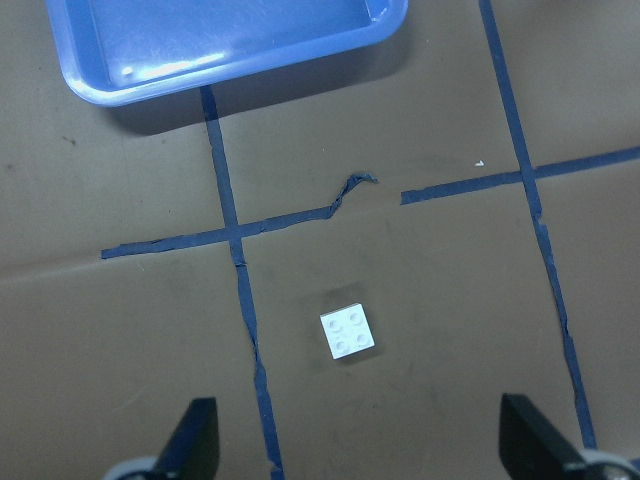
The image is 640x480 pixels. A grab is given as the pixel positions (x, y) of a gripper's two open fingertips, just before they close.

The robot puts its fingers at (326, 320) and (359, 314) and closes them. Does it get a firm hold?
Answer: No

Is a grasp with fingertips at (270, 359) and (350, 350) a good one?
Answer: No

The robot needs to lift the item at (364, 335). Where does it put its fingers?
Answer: [[312, 340], [379, 318]]

